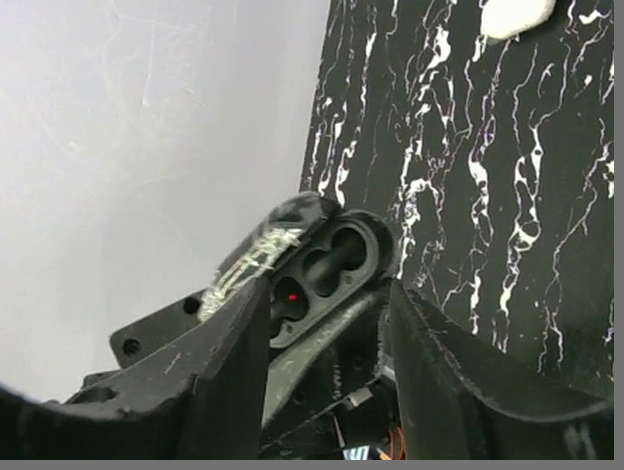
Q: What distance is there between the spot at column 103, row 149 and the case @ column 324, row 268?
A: 57.0 centimeters
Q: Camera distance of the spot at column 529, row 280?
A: 43.5 centimeters
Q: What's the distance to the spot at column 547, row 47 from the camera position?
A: 43.2 centimeters
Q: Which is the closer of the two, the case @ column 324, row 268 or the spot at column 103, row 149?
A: the case @ column 324, row 268
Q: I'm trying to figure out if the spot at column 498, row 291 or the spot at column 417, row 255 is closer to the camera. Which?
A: the spot at column 498, row 291
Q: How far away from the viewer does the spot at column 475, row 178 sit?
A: 49.2 centimeters
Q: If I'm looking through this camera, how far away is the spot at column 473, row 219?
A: 49.1 centimeters
